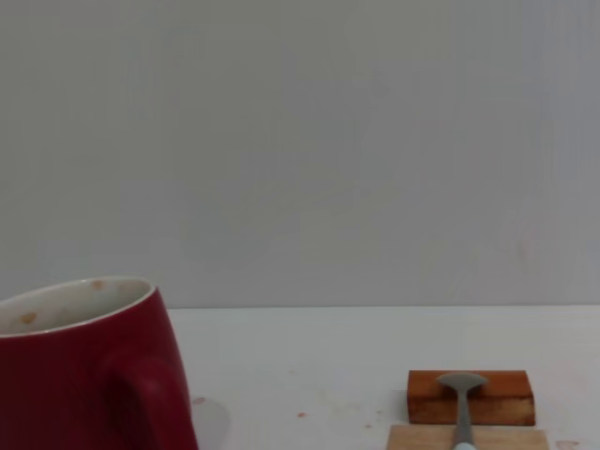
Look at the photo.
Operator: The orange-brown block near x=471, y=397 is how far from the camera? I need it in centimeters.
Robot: 28.5 centimeters
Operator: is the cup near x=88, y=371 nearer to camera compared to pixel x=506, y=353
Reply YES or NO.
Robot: YES
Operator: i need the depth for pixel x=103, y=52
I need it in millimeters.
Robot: 457 millimeters
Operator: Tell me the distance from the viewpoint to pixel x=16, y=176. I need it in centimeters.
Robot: 51.5 centimeters
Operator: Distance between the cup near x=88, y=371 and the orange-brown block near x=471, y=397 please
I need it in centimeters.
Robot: 18.0 centimeters
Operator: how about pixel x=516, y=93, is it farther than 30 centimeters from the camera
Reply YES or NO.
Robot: YES
